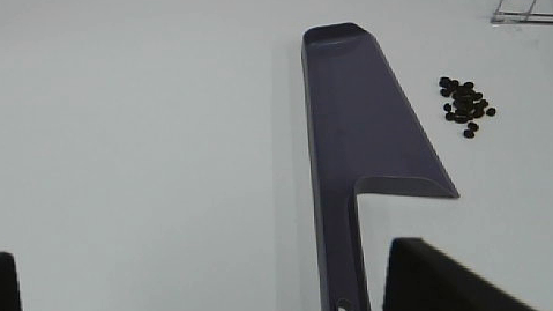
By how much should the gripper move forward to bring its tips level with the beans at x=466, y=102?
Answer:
Roughly 14.3in.
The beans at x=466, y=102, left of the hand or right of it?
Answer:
Right.
